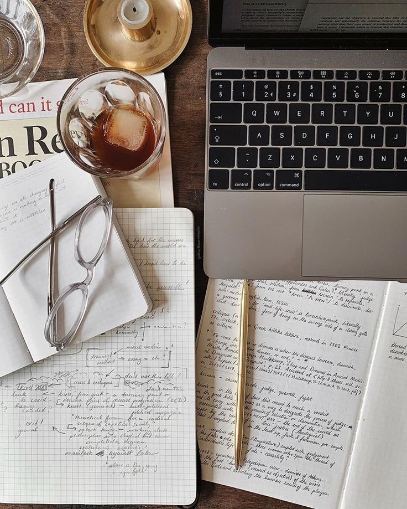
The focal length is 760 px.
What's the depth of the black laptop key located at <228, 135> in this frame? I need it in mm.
Roughly 607 millimeters
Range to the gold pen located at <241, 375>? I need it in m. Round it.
Roughly 0.62 meters
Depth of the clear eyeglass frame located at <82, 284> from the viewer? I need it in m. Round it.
Roughly 0.61 meters
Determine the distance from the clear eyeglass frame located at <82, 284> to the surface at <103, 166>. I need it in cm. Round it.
Roughly 10 centimeters
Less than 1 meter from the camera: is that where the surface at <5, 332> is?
Yes
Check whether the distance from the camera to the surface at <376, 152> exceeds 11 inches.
Yes
